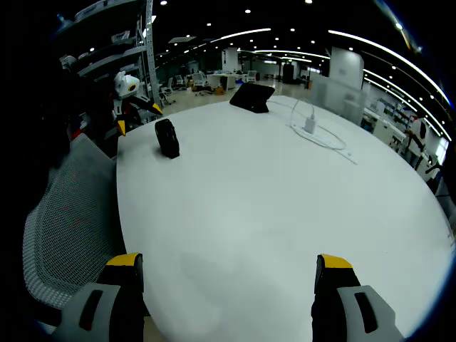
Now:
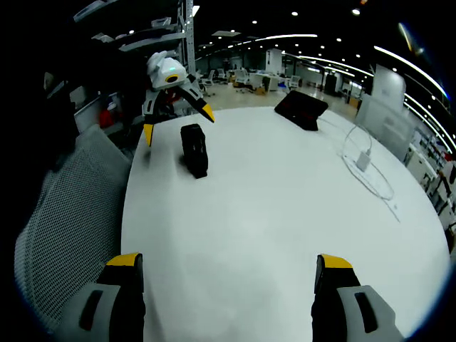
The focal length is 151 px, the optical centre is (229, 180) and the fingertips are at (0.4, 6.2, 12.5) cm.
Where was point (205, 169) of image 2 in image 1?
[178, 151]
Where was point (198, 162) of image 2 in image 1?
[171, 146]
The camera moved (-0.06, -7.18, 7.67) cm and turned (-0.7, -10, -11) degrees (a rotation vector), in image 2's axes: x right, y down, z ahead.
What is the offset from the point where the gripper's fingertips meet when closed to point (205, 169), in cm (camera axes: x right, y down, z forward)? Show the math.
In image 1: (178, 151)
Lens distortion: too large to triangulate
Depth by eye ≈ 29.8 cm
Right of the camera = (x − centre x) × depth / focal length = (205 − 229) × 29.8 / 151 = -4.7 cm
Down from the camera = (y − centre y) × depth / focal length = (169 − 180) × 29.8 / 151 = -2.2 cm
From the fingertips = (right, down, depth) − fingertips = (-4.7, -2.2, 29.8) − (0.4, 6.2, 12.5) = (-5.1, -8.4, 17.3) cm
Is that point where the fingertips would close? no
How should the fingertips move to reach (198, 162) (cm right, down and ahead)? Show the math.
In image 1: (171, 146)
Lens distortion: too large to triangulate
Depth by eye ≈ 29.2 cm
Right of the camera ≈ -6.1 cm
Down from the camera ≈ -3.6 cm
From the fingertips = (right, down, depth) − fingertips = (-6.1, -3.6, 29.2) − (0.4, 6.2, 12.5) = (-6.5, -9.8, 16.7) cm
Is that point where the fingertips would close? no
